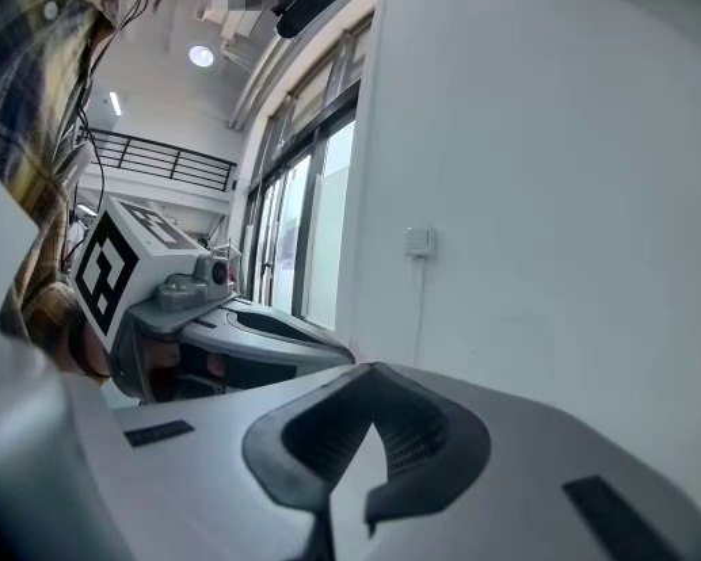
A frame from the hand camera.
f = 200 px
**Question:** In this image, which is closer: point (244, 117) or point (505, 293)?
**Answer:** Should be point (505, 293).

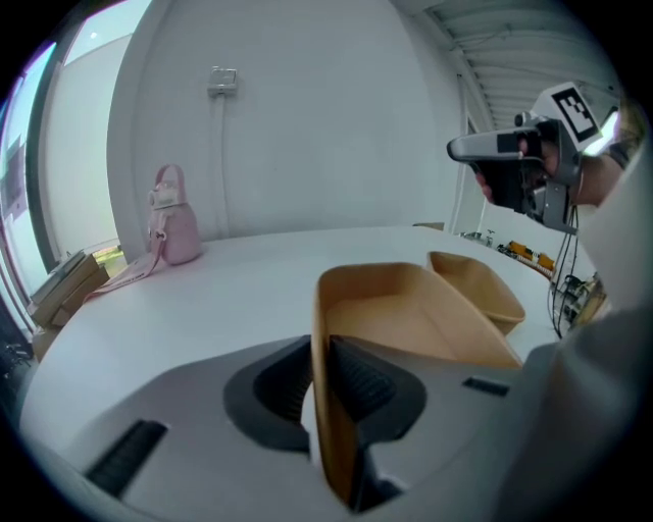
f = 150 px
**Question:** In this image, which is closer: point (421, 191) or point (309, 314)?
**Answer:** Should be point (309, 314).

